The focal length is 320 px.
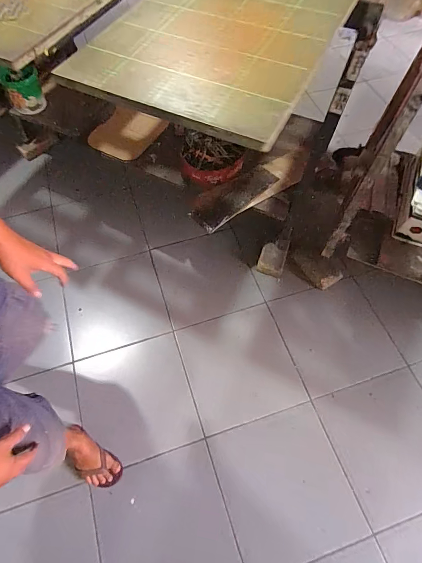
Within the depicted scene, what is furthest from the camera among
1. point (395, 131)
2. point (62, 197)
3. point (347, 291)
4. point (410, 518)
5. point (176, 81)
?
point (62, 197)

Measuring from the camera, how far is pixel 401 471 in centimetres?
111.3

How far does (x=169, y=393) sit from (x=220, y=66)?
3.365ft

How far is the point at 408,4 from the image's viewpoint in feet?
2.613

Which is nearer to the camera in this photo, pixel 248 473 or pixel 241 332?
pixel 248 473

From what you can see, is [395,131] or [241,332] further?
[241,332]

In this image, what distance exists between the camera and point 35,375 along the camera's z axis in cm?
115.3

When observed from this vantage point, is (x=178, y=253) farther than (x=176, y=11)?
Yes

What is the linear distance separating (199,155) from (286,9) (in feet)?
2.400

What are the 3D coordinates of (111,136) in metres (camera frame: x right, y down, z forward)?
(-0.468, -0.676, 1.452)

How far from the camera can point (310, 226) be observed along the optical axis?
139.0 cm

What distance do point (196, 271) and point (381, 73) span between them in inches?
72.88

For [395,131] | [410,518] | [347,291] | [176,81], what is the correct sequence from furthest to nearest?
[347,291] > [410,518] > [395,131] > [176,81]

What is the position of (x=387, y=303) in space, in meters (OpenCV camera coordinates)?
(0.684, 0.084, 1.318)

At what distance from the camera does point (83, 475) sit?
1.014 metres

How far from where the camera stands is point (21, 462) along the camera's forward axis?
531 mm

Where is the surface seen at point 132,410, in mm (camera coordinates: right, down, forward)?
(-285, 459, 1152)

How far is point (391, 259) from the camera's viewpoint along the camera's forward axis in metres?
1.197

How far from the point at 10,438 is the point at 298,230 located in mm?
1216

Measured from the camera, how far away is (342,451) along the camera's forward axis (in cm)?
112.6

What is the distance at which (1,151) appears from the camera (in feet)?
5.101

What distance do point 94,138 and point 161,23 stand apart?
946mm

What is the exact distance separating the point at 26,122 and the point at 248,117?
1479 mm
